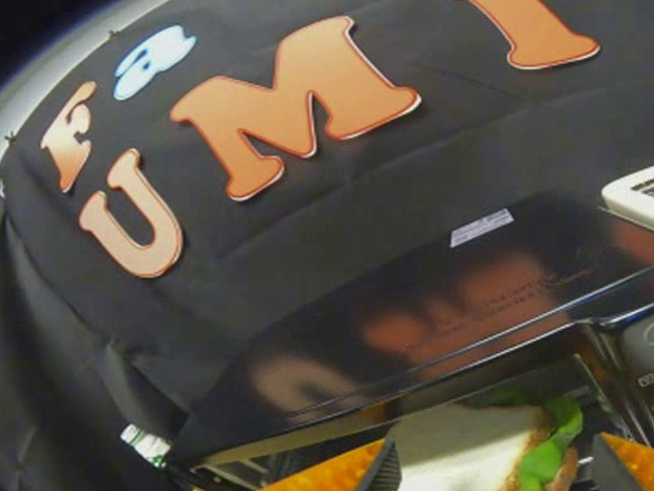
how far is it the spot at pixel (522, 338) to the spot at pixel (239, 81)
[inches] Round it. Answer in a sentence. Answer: The segment joining the spot at pixel (522, 338) and the spot at pixel (239, 81) has a length of 26 inches.
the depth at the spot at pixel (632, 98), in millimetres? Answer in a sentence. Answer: In this image, the depth of the spot at pixel (632, 98) is roughly 467 millimetres.
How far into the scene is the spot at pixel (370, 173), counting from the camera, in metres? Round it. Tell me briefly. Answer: The depth of the spot at pixel (370, 173) is 0.63 metres.
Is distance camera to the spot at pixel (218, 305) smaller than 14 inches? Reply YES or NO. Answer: NO
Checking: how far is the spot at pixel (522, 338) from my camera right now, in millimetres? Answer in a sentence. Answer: Measured from the camera, the spot at pixel (522, 338) is 118 millimetres away.
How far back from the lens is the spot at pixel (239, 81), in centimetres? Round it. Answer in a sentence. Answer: In this image, the depth of the spot at pixel (239, 81) is roughly 61 centimetres.
